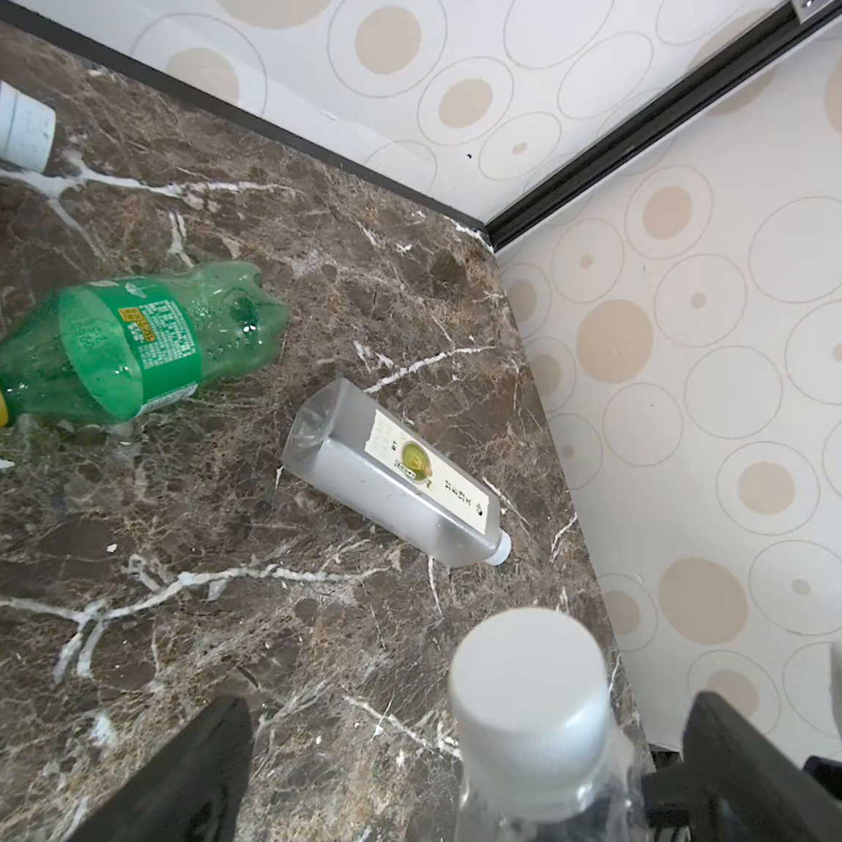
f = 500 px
First claim: the square frosted bottle at (x=390, y=473) is nearer the camera than the green bottle at (x=121, y=344). Second claim: the green bottle at (x=121, y=344) is nearer the camera than the square frosted bottle at (x=390, y=473). Which is true, the first claim or the second claim? Answer: the second claim
If a push sent the green bottle at (x=121, y=344) sliding away from the square frosted bottle at (x=390, y=473), which direction would it head from the camera's viewpoint, right or left? Answer: left
In a nearest-first ordering of the square frosted bottle at (x=390, y=473) and the green bottle at (x=121, y=344) by distance from the camera, would placing the green bottle at (x=121, y=344) first be wrong or correct? Answer: correct
If you crop this photo from the top edge downward, is the square frosted bottle at (x=390, y=473) the last of the two to be cut away, compared with the green bottle at (x=121, y=344)? Answer: yes
